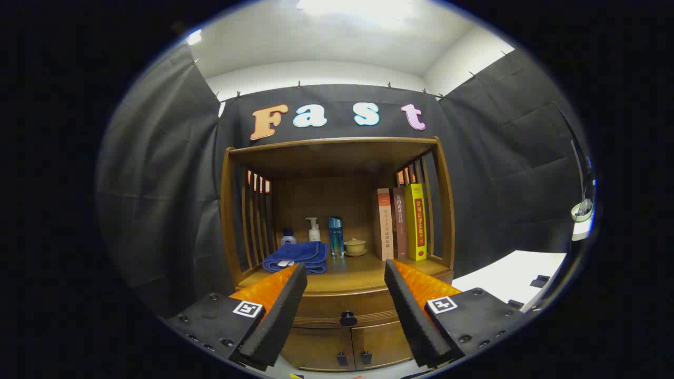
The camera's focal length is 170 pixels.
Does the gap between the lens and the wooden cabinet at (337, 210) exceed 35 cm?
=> yep
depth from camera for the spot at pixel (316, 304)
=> 32.4 cm
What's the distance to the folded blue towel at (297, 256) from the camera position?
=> 47.9 cm
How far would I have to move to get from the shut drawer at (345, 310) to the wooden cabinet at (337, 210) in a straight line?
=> 47.9 cm
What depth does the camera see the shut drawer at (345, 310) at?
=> 32.3 cm
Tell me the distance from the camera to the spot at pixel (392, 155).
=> 53.3 cm
